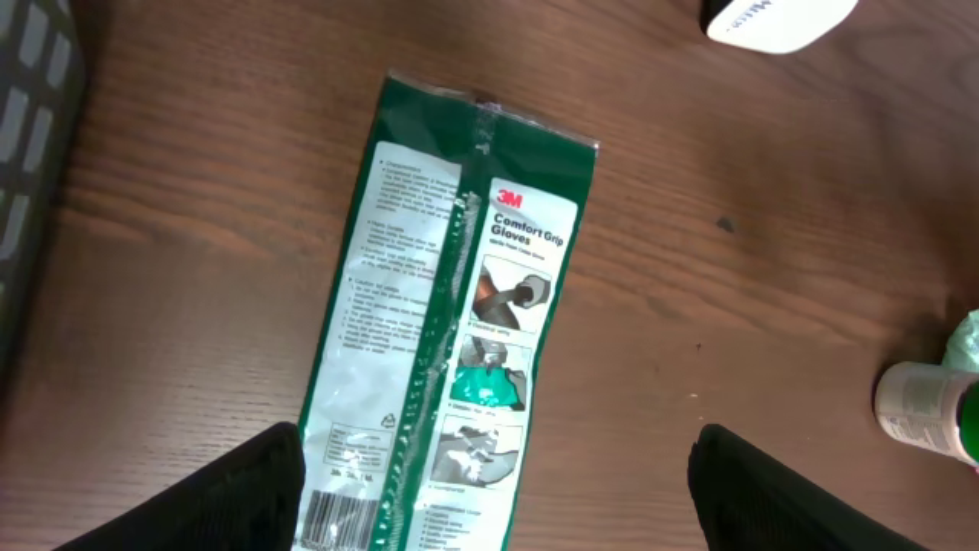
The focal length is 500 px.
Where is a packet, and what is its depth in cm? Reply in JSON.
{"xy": [474, 181], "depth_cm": 29.3}
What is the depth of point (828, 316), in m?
0.397
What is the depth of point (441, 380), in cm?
28.5
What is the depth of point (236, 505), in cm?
7.6
